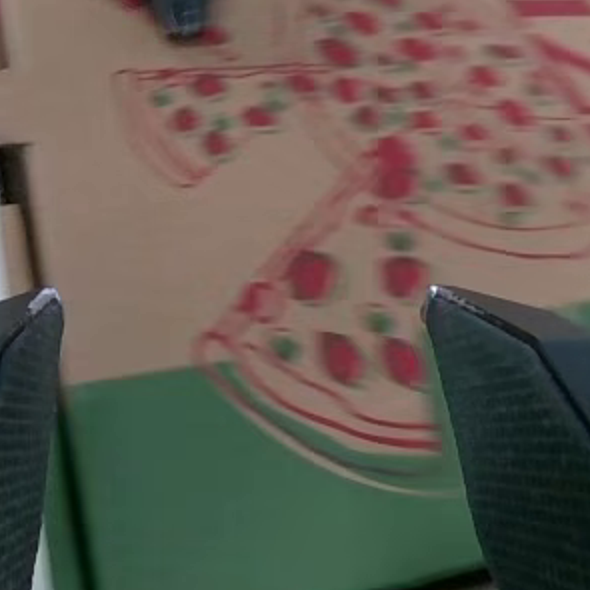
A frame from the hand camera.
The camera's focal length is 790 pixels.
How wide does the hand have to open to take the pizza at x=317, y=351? about 0.041 metres
